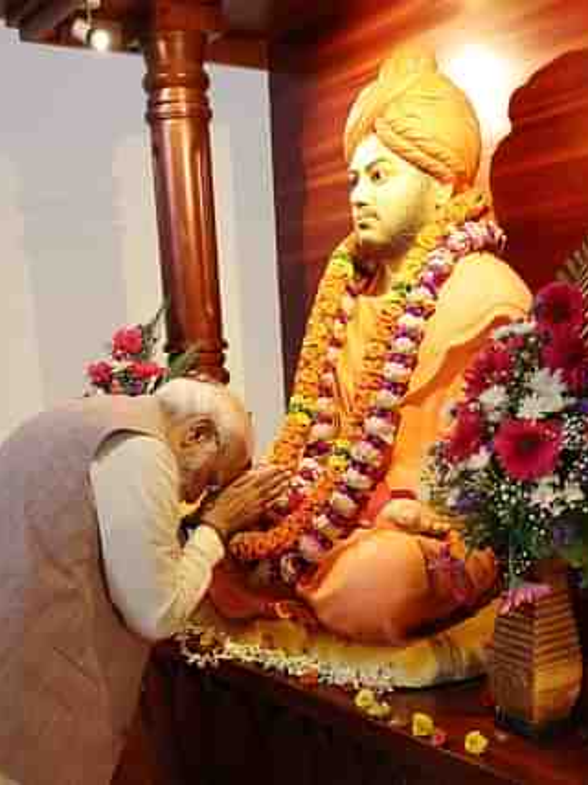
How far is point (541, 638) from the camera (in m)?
1.423
